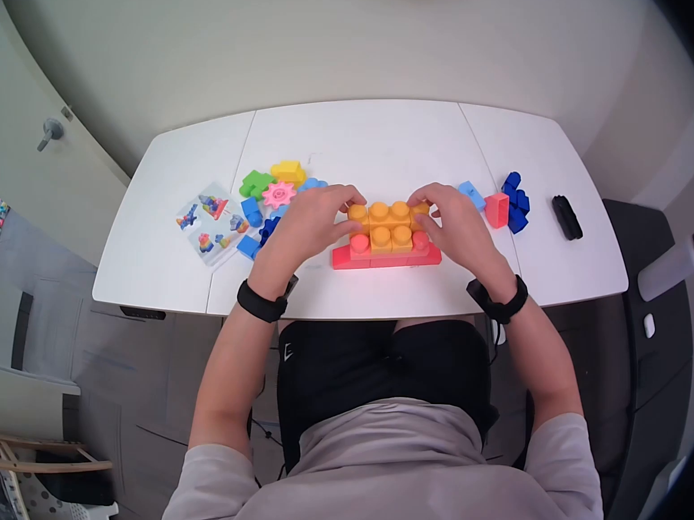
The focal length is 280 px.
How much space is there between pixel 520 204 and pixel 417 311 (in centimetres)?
31.9

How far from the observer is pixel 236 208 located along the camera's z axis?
55.8 centimetres

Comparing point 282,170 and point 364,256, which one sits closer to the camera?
point 364,256

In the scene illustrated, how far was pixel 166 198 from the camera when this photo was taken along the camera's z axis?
1.919 feet

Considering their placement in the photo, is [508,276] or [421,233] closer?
[508,276]

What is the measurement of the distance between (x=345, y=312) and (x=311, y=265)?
0.104 m

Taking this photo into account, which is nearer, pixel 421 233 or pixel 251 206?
pixel 421 233

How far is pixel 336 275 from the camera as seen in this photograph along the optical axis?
48.5 cm

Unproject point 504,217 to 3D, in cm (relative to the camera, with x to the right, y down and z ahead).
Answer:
(32.3, -8.4, 49.3)

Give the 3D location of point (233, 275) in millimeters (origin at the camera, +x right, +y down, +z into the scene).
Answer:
(-217, 30, 497)

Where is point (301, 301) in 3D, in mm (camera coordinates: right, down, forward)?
(-80, 74, 480)

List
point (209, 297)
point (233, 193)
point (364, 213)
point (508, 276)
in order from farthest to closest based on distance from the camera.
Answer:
1. point (233, 193)
2. point (209, 297)
3. point (364, 213)
4. point (508, 276)

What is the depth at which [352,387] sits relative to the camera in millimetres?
477

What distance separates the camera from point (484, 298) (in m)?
0.361

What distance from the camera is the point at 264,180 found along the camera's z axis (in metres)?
0.543

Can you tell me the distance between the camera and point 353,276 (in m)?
0.486

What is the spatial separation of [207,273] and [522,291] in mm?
544

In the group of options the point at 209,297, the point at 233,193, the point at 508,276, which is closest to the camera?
the point at 508,276

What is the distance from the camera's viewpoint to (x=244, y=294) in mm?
341

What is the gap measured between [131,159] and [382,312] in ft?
3.085

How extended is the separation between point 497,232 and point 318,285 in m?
0.370

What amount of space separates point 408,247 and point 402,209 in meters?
0.059

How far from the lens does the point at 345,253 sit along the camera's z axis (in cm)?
47.3
